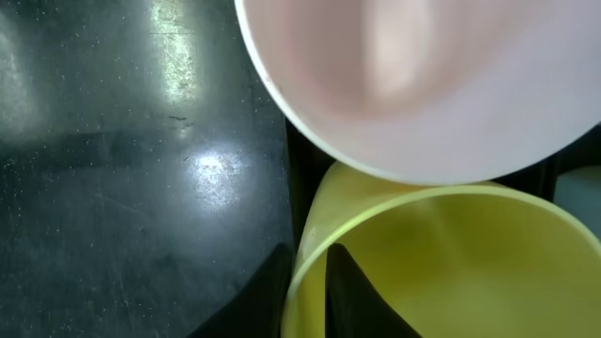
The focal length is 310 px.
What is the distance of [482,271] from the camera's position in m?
0.11

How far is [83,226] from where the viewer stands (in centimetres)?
15.6

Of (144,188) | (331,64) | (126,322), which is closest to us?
(331,64)

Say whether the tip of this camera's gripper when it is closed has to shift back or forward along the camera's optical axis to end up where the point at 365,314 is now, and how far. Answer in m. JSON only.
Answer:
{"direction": "back", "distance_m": 0.039}

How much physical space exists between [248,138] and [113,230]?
86 millimetres

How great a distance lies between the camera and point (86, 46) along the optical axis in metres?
0.13

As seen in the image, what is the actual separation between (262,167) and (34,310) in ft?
0.51

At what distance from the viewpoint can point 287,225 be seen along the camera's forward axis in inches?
6.03

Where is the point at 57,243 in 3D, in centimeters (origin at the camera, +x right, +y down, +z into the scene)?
(-12.4, 3.9, 15.8)

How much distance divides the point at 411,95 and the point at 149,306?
0.17m

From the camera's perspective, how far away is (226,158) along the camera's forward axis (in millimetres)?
146

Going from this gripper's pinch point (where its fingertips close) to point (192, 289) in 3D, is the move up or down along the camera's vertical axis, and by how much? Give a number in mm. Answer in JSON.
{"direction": "down", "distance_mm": 29}

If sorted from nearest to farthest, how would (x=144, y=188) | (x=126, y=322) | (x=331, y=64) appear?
(x=331, y=64)
(x=144, y=188)
(x=126, y=322)

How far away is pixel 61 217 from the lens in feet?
0.51

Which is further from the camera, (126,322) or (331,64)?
(126,322)

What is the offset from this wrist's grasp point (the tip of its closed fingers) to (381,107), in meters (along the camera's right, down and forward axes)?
(0.037, -0.062, 0.033)

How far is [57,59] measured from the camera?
0.14 meters

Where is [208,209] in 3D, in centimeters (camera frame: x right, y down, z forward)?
(-4.2, 2.0, 15.2)

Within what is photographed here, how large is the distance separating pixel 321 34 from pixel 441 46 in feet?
0.16

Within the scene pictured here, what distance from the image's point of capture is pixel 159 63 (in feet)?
0.44

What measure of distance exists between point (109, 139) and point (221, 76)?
62 millimetres

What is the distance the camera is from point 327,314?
6.5 centimetres

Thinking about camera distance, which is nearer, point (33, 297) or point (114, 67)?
point (114, 67)

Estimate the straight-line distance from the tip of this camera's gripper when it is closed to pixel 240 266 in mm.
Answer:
70

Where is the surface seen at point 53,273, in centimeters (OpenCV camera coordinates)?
(-13.0, 5.6, 16.3)

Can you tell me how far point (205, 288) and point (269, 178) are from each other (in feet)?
0.23

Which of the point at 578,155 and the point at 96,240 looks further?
the point at 96,240
